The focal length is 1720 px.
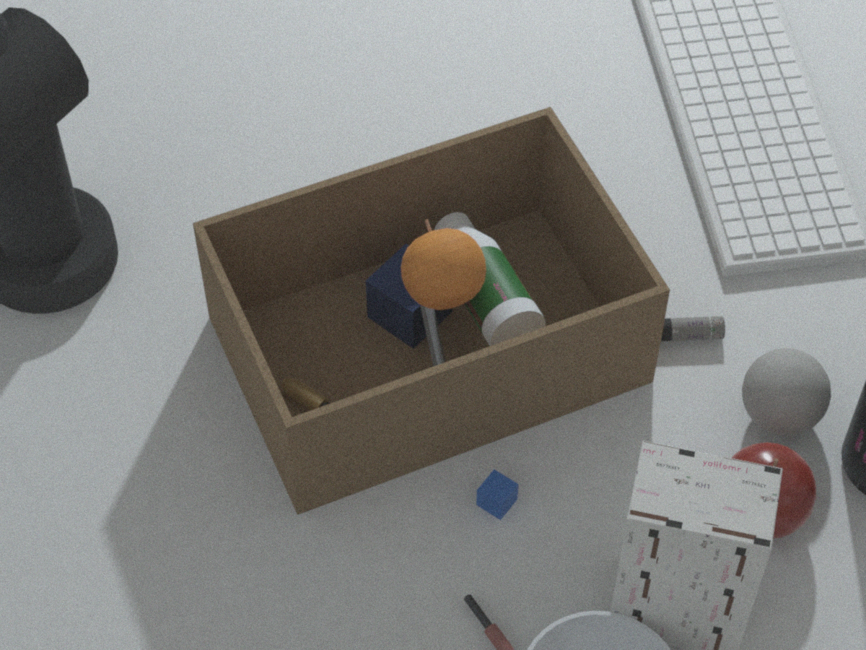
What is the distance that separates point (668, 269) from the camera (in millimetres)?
1424

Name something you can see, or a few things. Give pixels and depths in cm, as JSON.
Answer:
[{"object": "plug", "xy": [488, 626], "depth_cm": 122.1}, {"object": "box", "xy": [696, 545], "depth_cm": 110.3}]

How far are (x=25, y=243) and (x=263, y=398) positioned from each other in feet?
0.832

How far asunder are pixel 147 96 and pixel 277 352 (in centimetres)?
31.1

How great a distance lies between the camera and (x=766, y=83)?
5.007 ft

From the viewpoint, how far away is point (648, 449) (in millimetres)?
1128

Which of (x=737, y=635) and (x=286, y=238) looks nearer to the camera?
(x=737, y=635)

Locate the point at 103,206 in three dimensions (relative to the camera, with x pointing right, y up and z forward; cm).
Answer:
(-27.2, 9.7, 142.1)

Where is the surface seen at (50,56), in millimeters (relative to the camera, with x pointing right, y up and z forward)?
(-277, 194, 1247)

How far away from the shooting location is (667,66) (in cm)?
154.3

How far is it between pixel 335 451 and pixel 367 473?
0.051 metres

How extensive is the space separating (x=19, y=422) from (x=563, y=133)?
48.0 centimetres

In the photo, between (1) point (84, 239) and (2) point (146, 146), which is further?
(2) point (146, 146)

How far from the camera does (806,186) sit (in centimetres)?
145.5

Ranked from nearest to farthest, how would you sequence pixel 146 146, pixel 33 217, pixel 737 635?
1. pixel 737 635
2. pixel 33 217
3. pixel 146 146

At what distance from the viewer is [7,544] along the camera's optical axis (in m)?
1.271

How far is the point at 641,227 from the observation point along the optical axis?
145.1cm

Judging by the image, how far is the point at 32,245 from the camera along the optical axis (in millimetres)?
1358
